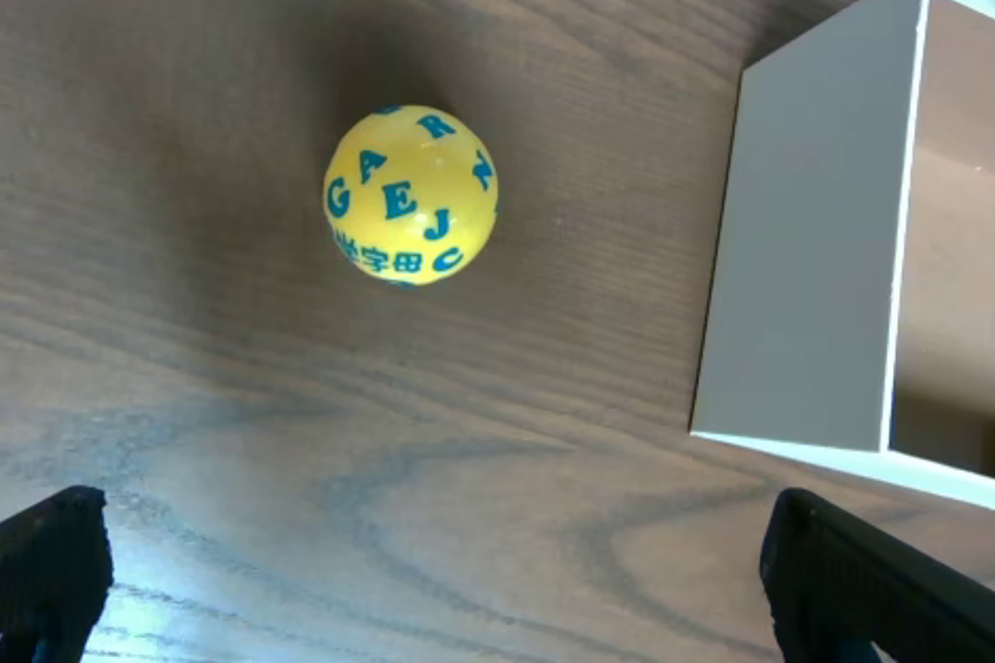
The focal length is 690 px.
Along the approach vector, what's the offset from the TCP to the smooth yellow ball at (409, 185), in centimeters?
15.0 centimeters
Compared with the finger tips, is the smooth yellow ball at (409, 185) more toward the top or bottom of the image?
top
